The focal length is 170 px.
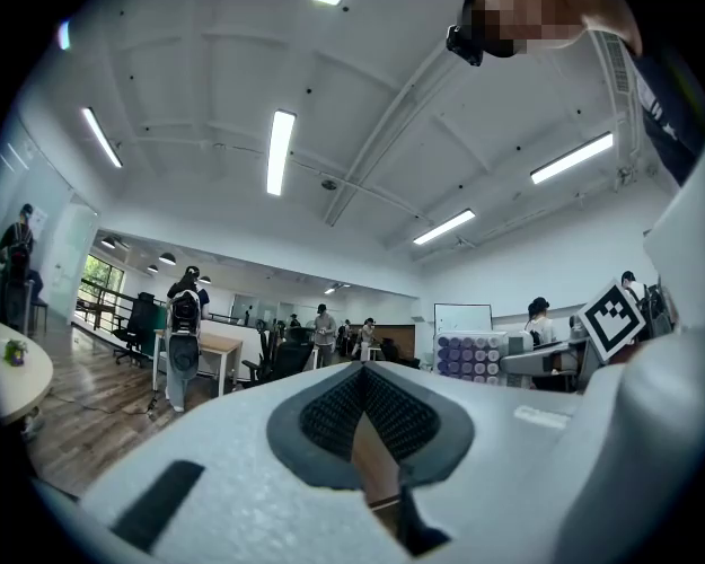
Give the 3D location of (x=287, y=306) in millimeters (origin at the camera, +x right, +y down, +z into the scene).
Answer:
(-2179, 809, 5444)

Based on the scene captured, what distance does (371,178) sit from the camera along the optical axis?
92.38 inches

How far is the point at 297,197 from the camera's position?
3189 mm

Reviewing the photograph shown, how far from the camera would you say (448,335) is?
0.243 m

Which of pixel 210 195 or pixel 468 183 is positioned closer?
pixel 468 183

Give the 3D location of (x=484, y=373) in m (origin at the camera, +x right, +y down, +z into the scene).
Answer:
(0.193, 0.137, 0.192)

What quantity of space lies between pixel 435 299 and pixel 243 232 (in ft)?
15.035

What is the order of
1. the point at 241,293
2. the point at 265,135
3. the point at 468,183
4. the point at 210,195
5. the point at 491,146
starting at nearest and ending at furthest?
the point at 491,146, the point at 265,135, the point at 468,183, the point at 210,195, the point at 241,293

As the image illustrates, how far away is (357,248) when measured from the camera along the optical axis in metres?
3.874

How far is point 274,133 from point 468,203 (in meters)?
3.061

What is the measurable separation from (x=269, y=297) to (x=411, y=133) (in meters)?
5.545

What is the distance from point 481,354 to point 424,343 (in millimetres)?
4507

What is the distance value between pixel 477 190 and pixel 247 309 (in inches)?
273.90

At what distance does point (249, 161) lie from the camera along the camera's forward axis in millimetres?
2352

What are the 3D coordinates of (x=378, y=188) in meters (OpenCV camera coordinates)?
(0.437, -1.600, 2.673)

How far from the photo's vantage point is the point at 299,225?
339.6 cm

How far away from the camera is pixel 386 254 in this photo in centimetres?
420.8

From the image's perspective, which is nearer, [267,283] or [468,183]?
[468,183]

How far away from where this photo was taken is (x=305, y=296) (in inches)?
225.97

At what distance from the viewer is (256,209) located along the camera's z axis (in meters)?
3.057

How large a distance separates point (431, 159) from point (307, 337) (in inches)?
110.83

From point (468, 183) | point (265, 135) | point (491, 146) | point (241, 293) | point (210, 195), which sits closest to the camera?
point (491, 146)

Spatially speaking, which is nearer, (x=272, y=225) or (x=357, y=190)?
(x=357, y=190)
